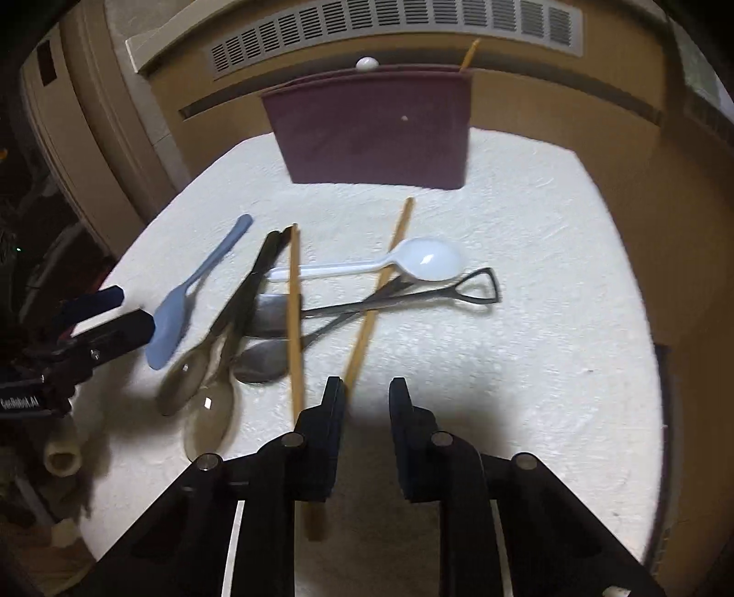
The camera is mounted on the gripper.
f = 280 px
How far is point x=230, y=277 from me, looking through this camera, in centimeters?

19.6cm

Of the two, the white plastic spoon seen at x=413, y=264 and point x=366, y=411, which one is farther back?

The white plastic spoon seen at x=413, y=264

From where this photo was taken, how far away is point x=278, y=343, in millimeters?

151mm

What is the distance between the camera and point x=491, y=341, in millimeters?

137mm

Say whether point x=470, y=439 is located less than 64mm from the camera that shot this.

No

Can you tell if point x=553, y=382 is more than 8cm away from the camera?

Yes

